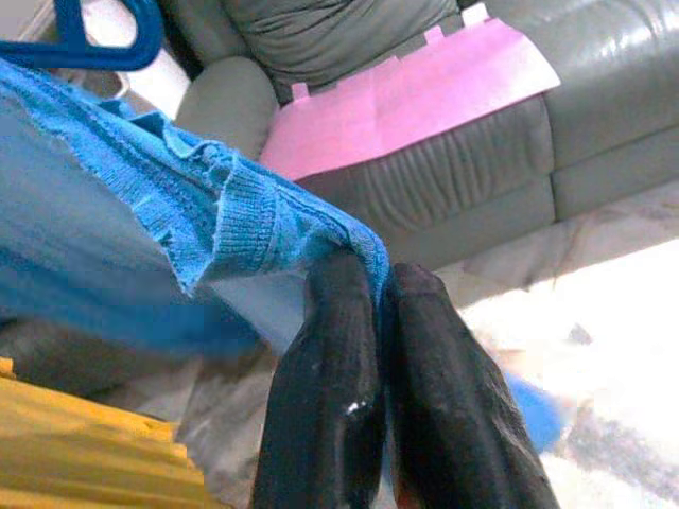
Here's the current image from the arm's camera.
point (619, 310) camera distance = 81.1 cm
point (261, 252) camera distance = 8.8 cm
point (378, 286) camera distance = 8.7 cm
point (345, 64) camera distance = 108.7 cm
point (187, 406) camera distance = 116.2 cm
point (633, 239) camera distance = 87.7 cm
